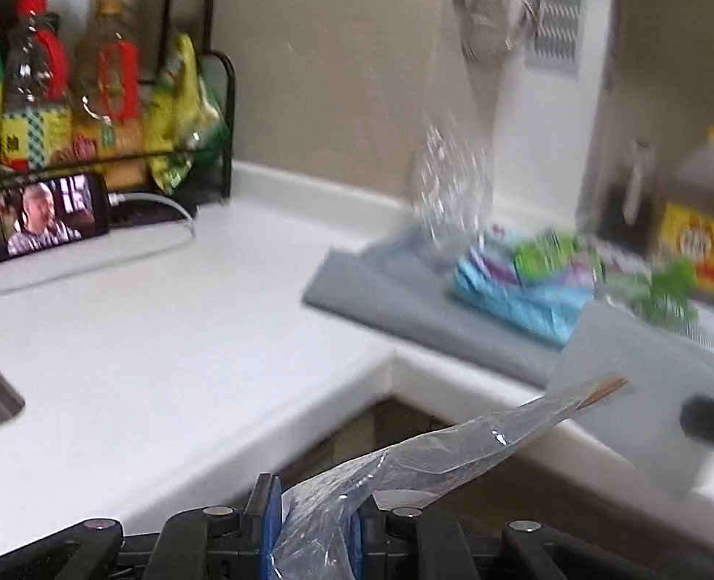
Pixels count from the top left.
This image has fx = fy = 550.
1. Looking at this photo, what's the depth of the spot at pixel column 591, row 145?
28.7in.
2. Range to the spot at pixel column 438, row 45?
23.0in.
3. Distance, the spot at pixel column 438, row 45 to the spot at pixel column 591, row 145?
11.5in.
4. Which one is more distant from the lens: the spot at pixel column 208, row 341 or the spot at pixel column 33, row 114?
The spot at pixel column 33, row 114.
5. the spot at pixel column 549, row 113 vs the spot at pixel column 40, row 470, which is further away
The spot at pixel column 549, row 113.
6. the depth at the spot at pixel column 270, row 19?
27.1in.
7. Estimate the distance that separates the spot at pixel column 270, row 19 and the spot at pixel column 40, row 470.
25.6in.
